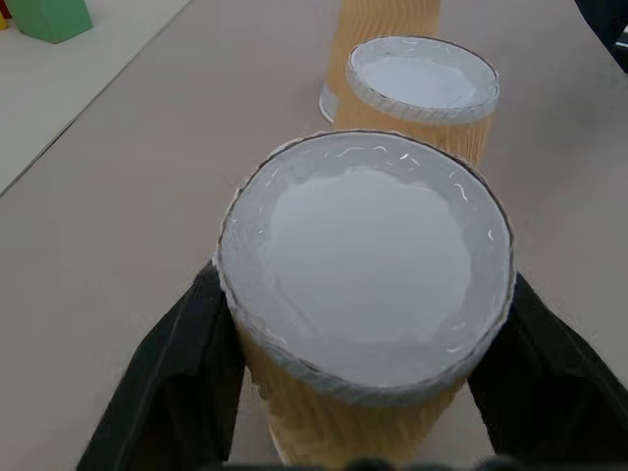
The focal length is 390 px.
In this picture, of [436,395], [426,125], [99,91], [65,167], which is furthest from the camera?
[99,91]

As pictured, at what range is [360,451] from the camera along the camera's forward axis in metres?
0.073

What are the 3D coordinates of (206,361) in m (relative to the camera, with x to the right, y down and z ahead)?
(-0.017, 0.019, 0.060)

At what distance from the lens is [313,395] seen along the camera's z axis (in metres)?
0.062

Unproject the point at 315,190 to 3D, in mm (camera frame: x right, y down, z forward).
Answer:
(0, -9, 75)

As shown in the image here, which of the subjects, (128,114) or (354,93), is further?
(128,114)

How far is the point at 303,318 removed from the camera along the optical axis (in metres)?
0.061

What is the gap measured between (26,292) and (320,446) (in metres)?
0.150

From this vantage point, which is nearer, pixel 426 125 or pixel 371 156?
pixel 371 156

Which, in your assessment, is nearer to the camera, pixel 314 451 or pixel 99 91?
pixel 314 451

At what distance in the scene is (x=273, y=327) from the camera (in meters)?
0.060

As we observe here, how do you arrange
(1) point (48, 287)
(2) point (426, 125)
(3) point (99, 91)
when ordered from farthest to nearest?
(3) point (99, 91), (1) point (48, 287), (2) point (426, 125)

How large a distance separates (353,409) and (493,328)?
26 mm

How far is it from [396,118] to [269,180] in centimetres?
6.9

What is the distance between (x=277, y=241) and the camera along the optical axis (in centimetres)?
6.9

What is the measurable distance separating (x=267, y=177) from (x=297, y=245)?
0.62 inches

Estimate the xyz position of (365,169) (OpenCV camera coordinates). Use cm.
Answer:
(1.0, -1.3, 7.7)

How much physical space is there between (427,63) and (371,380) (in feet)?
0.413

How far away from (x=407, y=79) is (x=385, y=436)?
0.373 ft

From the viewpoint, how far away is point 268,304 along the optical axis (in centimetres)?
6.2

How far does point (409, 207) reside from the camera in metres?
0.073

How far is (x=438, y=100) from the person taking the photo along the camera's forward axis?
12.7 cm

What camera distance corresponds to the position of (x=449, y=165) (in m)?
0.074
